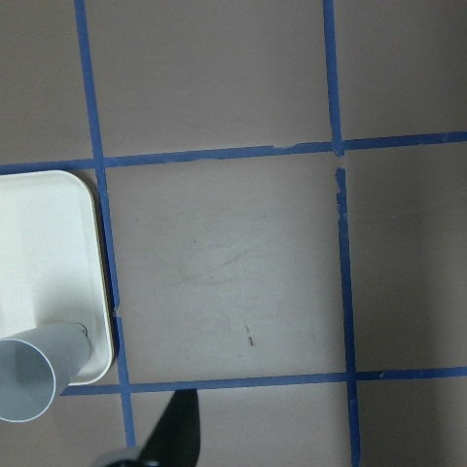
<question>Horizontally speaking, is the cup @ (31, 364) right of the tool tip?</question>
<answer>no</answer>
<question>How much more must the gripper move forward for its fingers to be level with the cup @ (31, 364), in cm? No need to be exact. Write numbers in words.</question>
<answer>twenty-eight centimetres</answer>
